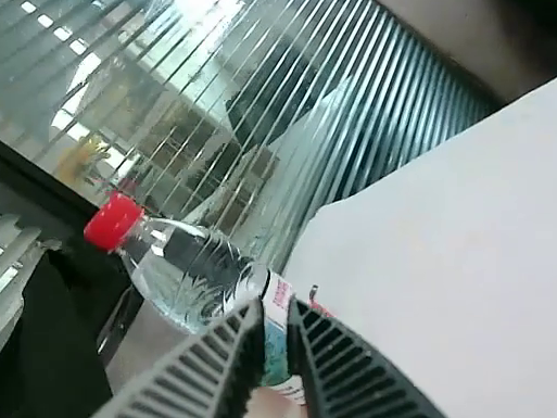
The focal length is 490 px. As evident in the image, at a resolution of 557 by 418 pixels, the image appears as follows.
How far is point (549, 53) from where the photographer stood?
108.9 centimetres

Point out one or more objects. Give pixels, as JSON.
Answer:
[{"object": "water bottle", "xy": [189, 267]}]

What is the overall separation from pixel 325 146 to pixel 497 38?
1.748 feet

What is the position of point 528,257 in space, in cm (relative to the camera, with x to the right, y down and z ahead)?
(15.7, 3.1, 30.6)

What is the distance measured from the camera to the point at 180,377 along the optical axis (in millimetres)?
98

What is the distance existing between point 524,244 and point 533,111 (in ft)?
0.471

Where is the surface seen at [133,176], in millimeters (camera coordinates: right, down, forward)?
(-199, -45, 680)

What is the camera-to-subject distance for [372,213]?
0.515m

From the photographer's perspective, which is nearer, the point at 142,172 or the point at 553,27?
the point at 142,172

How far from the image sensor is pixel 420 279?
0.378 metres

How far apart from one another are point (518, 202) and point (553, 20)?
1051 millimetres

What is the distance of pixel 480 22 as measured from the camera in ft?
3.525

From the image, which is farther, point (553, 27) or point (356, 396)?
point (553, 27)

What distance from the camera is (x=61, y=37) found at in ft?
2.254

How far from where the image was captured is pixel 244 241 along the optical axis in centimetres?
72.6

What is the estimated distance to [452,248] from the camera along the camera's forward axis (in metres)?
0.372

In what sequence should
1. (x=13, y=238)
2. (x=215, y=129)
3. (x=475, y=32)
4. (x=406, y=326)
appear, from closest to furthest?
(x=406, y=326)
(x=13, y=238)
(x=215, y=129)
(x=475, y=32)

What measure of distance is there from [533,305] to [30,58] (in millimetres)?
654
